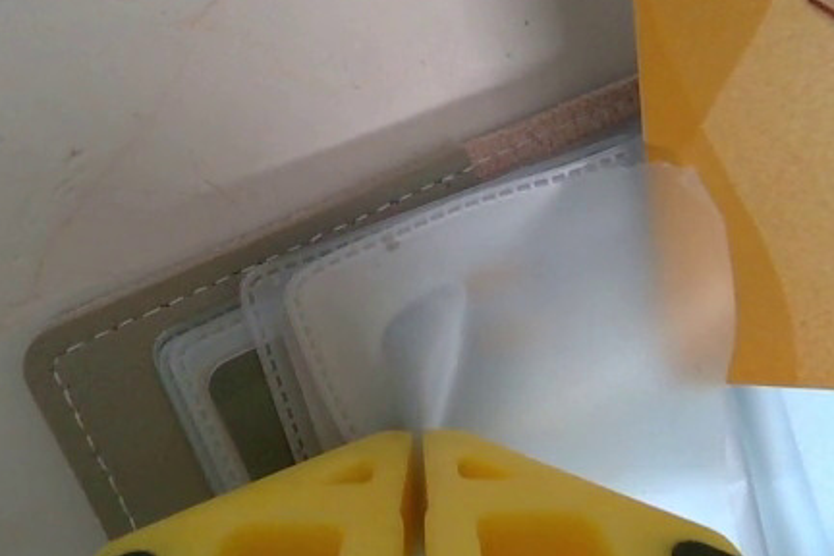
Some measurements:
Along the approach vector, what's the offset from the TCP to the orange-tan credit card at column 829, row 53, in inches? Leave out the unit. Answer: 0.3
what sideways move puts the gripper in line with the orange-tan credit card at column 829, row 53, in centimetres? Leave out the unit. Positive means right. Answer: 4.2
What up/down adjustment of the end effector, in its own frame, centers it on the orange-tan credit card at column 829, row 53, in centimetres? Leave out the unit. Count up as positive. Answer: 5.1
